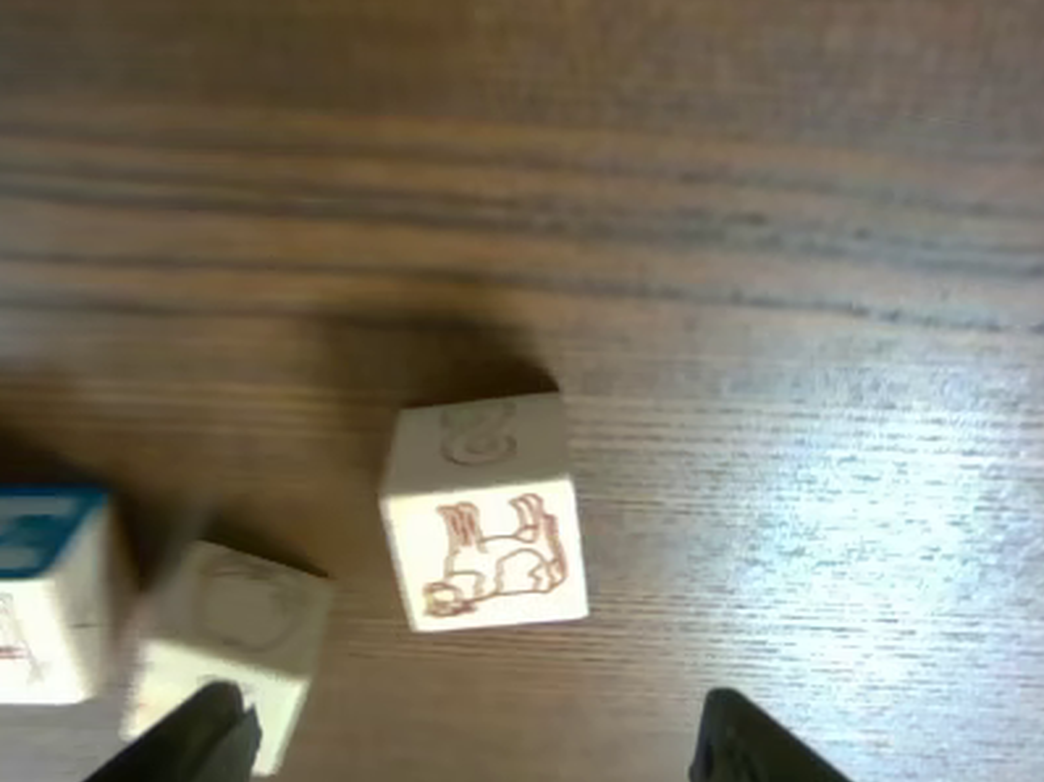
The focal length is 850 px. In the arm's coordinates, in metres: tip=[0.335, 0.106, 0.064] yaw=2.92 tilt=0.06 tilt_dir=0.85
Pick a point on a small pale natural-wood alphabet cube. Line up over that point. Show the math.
Small pale natural-wood alphabet cube: pixel (478, 486)
Where the gripper would land: (476, 509)
Gap right in the image ≈ 0.000 m
Gap up in the image ≈ 0.004 m
Image right, in the arm's axes = (cos(yaw), sin(yaw)) = (cos(2.92), sin(2.92)) = (-0.976, 0.220)
Image up, in the arm's axes = (-sin(yaw), cos(yaw)) = (-0.220, -0.976)
Move = gap right · image right + gap up · image up = 0.000 · (-0.976, 0.220) + 0.004 · (-0.220, -0.976) = (-0.001, -0.004) m
New position = tip + move = (0.335, 0.106) + (-0.001, -0.004) = (0.334, 0.102) m
Distance to move = √((-0.001)² + (-0.004)²) = 0.004 m
Lined up before moving (within 0.02 m)? 0.004 < 0.02, so yes
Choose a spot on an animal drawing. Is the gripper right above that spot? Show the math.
Animal drawing: pixel (502, 565)
Where the gripper would land: (476, 509)
Gap right in the image ≈ 0.004 m
Gap up in the image ≈ -0.010 m
Image right, in the arm's axes = (cos(yaw), sin(yaw)) = (cos(2.92), sin(2.92)) = (-0.976, 0.220)
Image up, in the arm's axes = (-sin(yaw), cos(yaw)) = (-0.220, -0.976)
Move = gap right · image right + gap up · image up = 0.004 · (-0.976, 0.220) + (-0.010) · (-0.220, -0.976) = (-0.002, 0.011) m
New position = tip + move = (0.335, 0.106) + (-0.002, 0.011) = (0.333, 0.117) m
Distance to move = √((-0.002)² + 0.011²) = 0.011 m
Lined up (within 0.02 m)? 0.011 < 0.02, so yes
